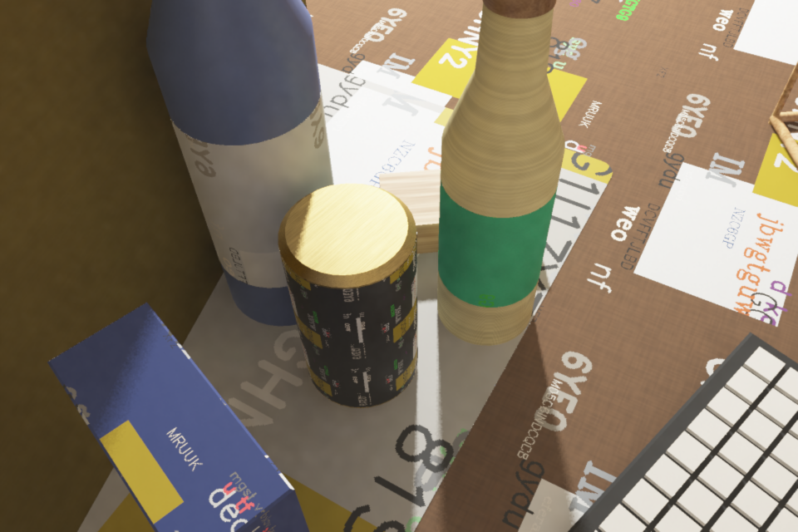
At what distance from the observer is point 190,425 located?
0.22m

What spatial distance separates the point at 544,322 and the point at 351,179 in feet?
0.59

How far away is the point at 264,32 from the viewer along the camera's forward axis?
30.8 cm

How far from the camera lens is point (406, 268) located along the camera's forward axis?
13.37 inches

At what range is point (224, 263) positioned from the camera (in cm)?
42.7

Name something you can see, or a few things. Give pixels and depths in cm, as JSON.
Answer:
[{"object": "can", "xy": [353, 291], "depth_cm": 32.7}]

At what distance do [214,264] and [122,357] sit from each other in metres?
0.24

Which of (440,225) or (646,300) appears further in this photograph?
(646,300)

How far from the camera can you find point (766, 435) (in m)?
0.38

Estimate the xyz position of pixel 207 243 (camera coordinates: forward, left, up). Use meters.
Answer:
(0.452, 0.119, 0.014)

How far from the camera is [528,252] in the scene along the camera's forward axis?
1.247ft

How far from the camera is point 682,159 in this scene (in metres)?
0.54

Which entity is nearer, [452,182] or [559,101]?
[452,182]

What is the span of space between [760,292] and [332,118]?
0.34 m

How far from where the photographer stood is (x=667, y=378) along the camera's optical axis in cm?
42.6

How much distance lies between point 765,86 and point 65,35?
0.53m

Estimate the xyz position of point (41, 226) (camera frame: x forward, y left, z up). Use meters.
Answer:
(0.304, 0.149, 0.017)

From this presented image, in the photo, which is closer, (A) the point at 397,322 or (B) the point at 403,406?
(A) the point at 397,322
